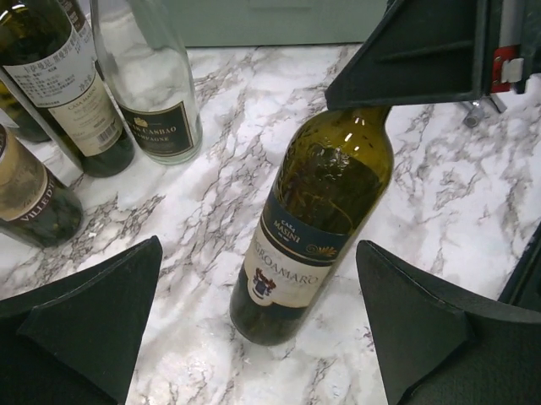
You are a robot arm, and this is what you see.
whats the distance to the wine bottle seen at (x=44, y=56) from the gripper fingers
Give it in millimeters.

244 mm.

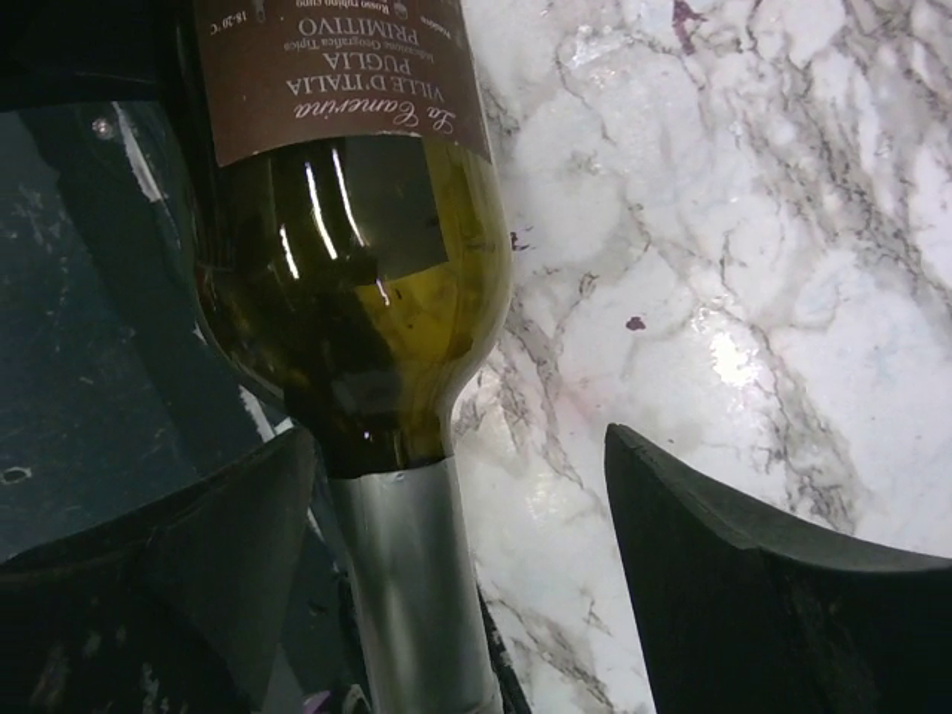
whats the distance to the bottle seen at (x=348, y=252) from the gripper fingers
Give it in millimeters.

60 mm.

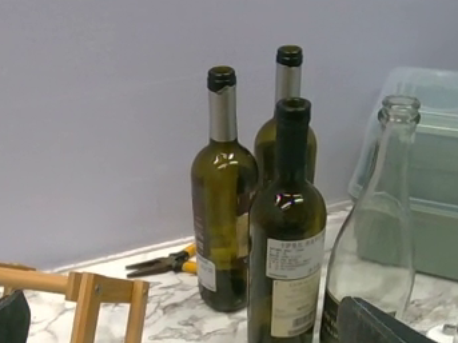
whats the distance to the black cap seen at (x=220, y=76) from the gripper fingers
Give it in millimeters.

395 mm.

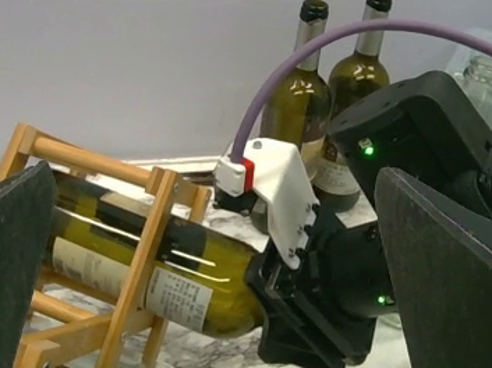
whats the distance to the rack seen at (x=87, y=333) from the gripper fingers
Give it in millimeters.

227 mm.

